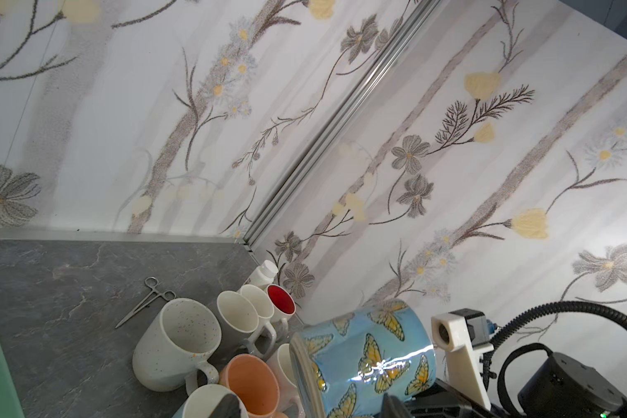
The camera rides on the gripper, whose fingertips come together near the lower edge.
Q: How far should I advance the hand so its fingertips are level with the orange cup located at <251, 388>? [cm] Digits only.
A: 21.9
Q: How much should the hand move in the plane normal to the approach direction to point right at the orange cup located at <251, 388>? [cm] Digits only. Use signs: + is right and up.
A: -8.9, -27.4
